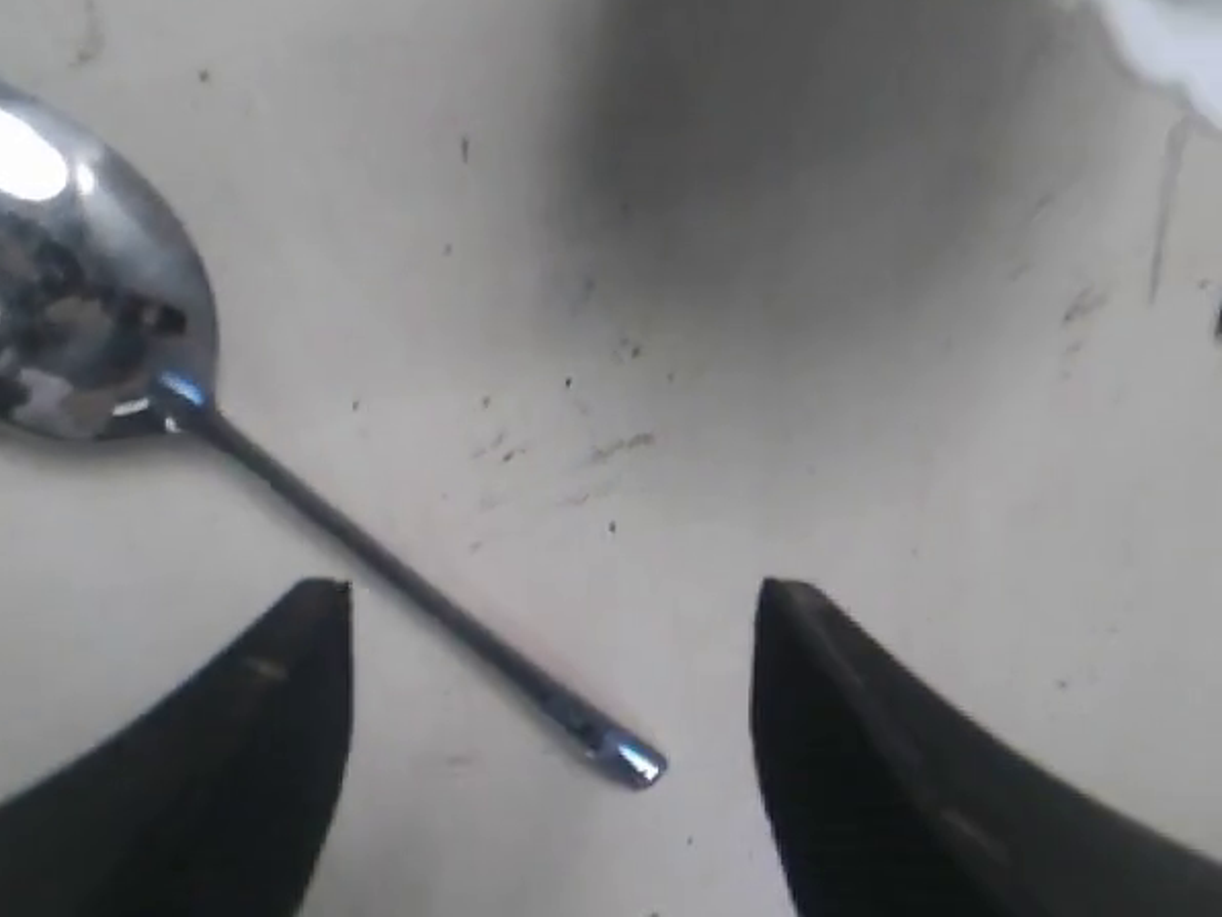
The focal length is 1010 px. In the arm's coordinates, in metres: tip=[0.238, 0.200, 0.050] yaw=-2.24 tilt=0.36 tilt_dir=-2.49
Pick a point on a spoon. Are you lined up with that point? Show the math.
Spoon: pixel (64, 325)
Going straight down, the gripper lands at: (429, 419)
Offset right in the image ≈ -0.052 m
Offset up in the image ≈ 0.025 m
Image right, in the arm's axes = (cos(yaw), sin(yaw)) = (cos(-2.24), sin(-2.24)) = (-0.620, -0.784)
Image up, in the arm's axes = (-sin(yaw), cos(yaw)) = (0.784, -0.620)
Move = offset right × image right + offset up × image up = -0.052 × (-0.620, -0.784) + 0.025 × (0.784, -0.620) = (0.052, 0.025) m
Goal = tip + move = (0.238, 0.200) + (0.052, 0.025) = (0.290, 0.225) m
Length of the move = √(0.052² + 0.025²) = 0.058 m
Lined up (within 0.02 m)? 0.058 ≥ 0.02, so no
